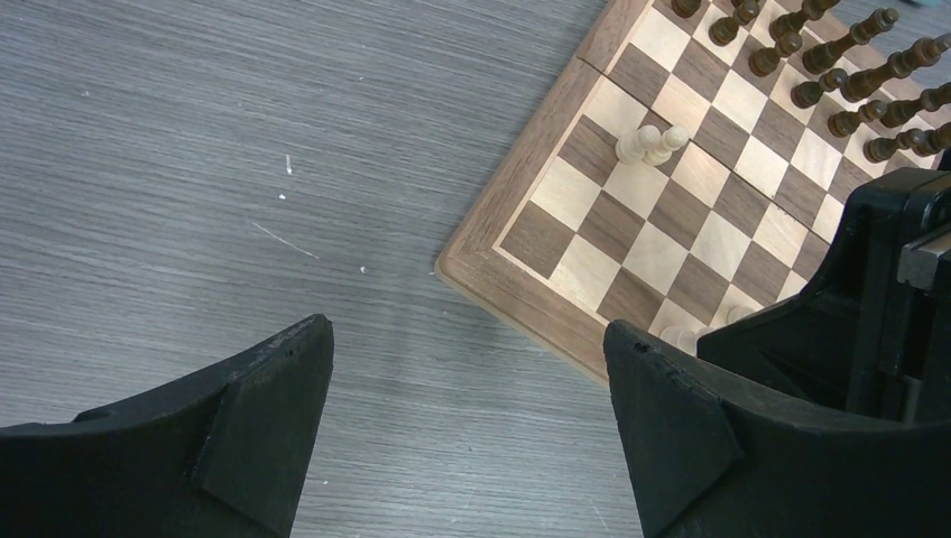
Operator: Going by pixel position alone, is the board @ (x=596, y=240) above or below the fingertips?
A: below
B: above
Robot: B
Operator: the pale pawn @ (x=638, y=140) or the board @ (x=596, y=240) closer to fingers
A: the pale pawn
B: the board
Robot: B
